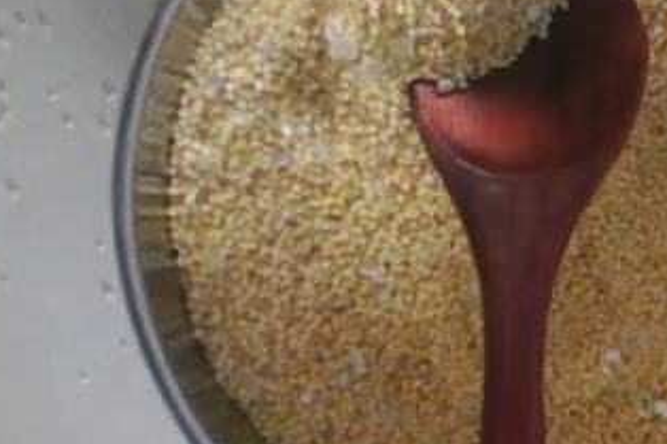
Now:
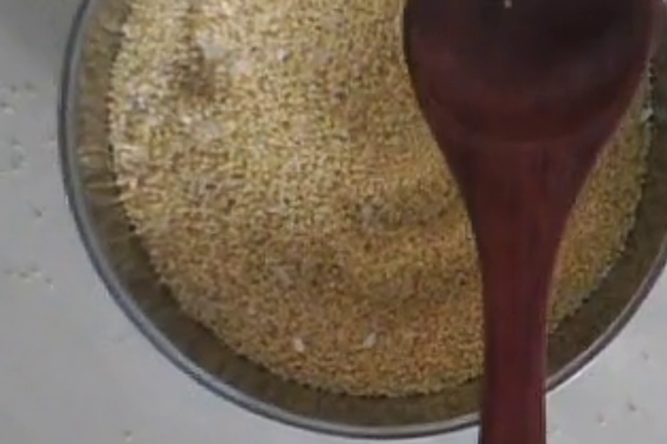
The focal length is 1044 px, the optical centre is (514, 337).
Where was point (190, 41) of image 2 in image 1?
[314, 26]
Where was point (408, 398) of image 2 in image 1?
out of view
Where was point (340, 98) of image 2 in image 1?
hidden
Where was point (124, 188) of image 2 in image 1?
[177, 199]
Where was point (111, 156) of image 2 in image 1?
[169, 152]
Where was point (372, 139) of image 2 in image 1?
hidden
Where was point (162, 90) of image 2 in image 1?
[262, 81]
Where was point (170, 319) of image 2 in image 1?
[198, 388]
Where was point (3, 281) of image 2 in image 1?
out of view
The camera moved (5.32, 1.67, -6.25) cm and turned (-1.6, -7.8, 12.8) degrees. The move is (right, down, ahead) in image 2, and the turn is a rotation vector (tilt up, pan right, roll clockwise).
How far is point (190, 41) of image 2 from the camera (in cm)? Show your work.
Same point in image 1: (314, 26)
Lens distortion: small
With the camera's turn undone = (314, 26) rotated by (1.6, 7.8, -12.8) degrees = (390, 37)
Disparity in x = 390 - 190 = 200 px
Pixels from centre = 390 - 514 = -124 px
Depth = (focal length * move right - pixels from centre * move ahead) / disparity = (1044 * 5.32 - (-124) * (-6.25)) / 200 = (5554.08 - 775) / 200 = 4779.08 / 200 = 23.9 cm
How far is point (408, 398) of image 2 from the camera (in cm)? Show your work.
Same point in image 1: out of view, so can't triangulate
Estimated depth ~ 24.8 cm
